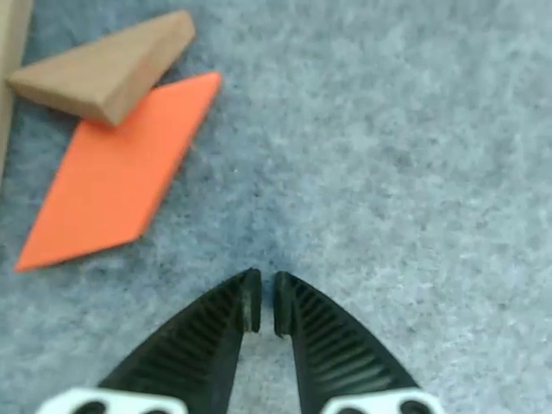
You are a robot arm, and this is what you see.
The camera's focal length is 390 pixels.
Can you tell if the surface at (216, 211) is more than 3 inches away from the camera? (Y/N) Y.
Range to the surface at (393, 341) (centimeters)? 12.3
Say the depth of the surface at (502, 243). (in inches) 4.7
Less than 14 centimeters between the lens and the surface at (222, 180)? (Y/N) Y.
